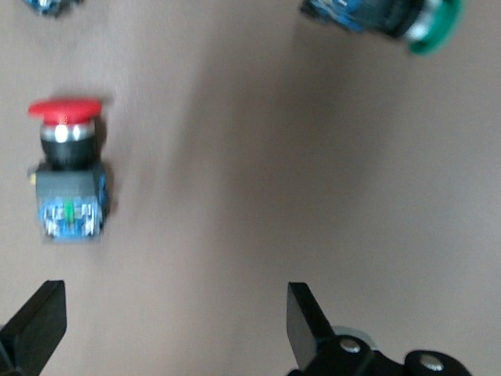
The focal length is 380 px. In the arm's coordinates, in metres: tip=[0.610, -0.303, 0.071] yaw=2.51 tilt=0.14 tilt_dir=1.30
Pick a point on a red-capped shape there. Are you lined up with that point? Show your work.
Red-capped shape there: pixel (59, 111)
Going straight down, the gripper lands at: (179, 218)
Gap right in the picture ~ -0.060 m
Gap up in the picture ~ 0.074 m
Picture right, in the arm's axes = (cos(yaw), sin(yaw)) = (cos(2.51), sin(2.51)) = (-0.807, 0.590)
Picture up, in the arm's axes = (-sin(yaw), cos(yaw)) = (-0.590, -0.807)
Move = gap right * picture right + gap up * picture up = -0.060 * (-0.807, 0.590) + 0.074 * (-0.590, -0.807) = (0.005, -0.095) m
Goal = tip + move = (0.610, -0.303) + (0.005, -0.095) = (0.615, -0.398) m
Distance to move = sqrt(0.005**2 + (-0.095)**2) = 0.095 m
Lined up (within 0.02 m)? 0.095 >= 0.02, so no
